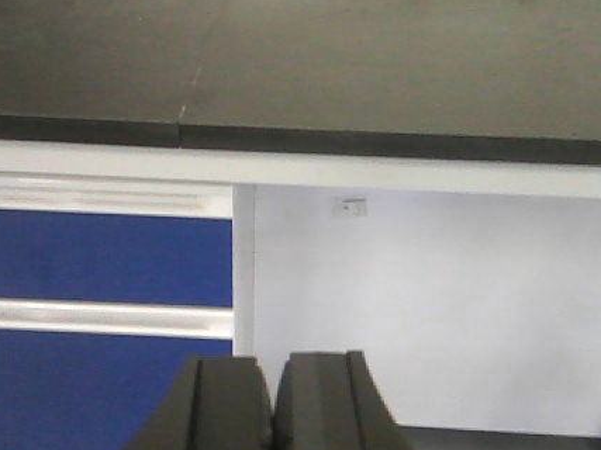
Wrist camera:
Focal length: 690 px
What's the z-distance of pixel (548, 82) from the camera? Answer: 72.1 centimetres
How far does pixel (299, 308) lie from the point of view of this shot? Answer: 112.8 centimetres
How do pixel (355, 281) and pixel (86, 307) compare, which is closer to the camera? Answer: pixel (86, 307)
